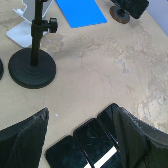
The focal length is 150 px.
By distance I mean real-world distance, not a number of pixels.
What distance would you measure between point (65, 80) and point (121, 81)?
0.181 m

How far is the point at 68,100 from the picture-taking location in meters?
0.385

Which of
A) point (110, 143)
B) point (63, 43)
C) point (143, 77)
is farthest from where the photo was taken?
point (143, 77)

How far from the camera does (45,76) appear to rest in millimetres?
373

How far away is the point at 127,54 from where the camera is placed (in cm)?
53.2

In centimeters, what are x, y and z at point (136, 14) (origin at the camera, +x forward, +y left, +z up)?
(54.2, -19.2, 25.6)

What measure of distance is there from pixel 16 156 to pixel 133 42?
22.57 inches

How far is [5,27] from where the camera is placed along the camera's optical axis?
41.2 centimetres

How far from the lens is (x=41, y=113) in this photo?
0.131 metres

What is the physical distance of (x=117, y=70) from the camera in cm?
48.2

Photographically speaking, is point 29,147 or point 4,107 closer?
point 29,147

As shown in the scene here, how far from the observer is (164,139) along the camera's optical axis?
0.072 metres

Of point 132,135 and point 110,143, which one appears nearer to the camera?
point 132,135

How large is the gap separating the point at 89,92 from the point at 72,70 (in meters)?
0.078

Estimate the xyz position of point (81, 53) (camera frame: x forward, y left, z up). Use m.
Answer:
(0.462, 0.007, 0.092)

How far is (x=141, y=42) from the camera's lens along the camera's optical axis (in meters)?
0.587

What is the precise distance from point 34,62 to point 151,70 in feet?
1.327
